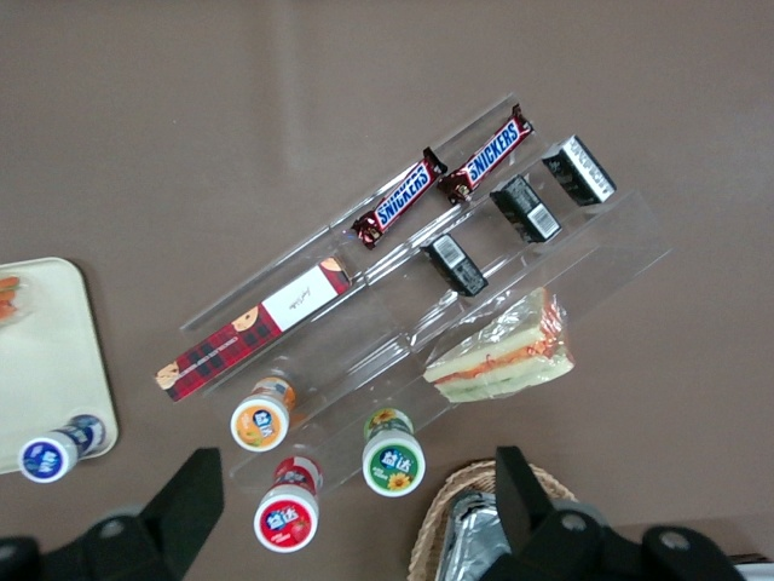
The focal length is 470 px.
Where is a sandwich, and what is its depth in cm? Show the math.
Pixel: (520, 351)
Edge pixels: (482, 329), (524, 387)
Span in pixels = √((524 - 482)² + (387 - 329)²) = 72 px
True span ≈ 6.6 cm
Distance from the camera = focal length × true span / span in pixels = 470 × 6.6 / 72 = 43.1 cm
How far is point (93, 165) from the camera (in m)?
0.589
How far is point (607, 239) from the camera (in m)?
0.631
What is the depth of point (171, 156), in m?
0.594
